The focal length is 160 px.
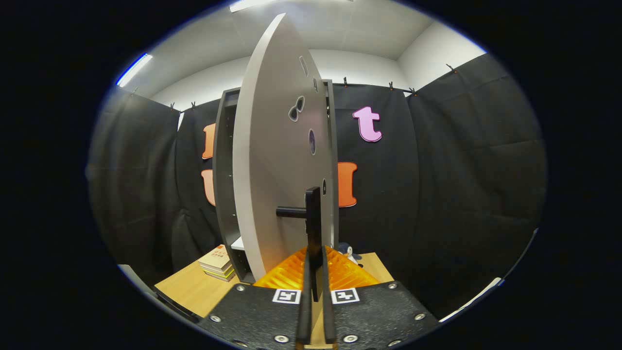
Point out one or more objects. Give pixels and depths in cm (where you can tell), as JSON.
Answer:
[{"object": "small plush toy", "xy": [349, 252], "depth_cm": 67.2}, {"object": "pale shelf", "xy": [238, 242], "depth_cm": 46.8}, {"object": "wooden table", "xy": [194, 289]}, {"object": "black bar handle", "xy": [313, 214]}, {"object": "grey shoe cabinet door", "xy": [272, 160]}]

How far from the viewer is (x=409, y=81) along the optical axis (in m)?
1.096

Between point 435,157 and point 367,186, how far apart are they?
0.542m

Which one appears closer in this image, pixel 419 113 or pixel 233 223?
pixel 233 223

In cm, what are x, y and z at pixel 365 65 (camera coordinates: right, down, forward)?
(49.2, -132.0, 111.3)

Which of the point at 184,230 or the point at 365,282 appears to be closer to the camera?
the point at 365,282

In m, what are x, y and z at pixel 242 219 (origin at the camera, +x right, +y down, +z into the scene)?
(-0.050, 0.030, 0.097)

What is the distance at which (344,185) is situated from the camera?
98.1cm

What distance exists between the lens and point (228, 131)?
47.3 cm

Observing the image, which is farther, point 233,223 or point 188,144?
point 188,144

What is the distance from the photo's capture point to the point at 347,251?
67.1 centimetres

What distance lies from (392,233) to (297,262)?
3.504 feet

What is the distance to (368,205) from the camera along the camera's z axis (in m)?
0.973

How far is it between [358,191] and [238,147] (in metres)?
0.945

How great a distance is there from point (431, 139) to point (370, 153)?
0.480 metres

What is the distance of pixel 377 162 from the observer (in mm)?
969

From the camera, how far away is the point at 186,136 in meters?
0.868

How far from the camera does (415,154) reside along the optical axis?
3.073 ft
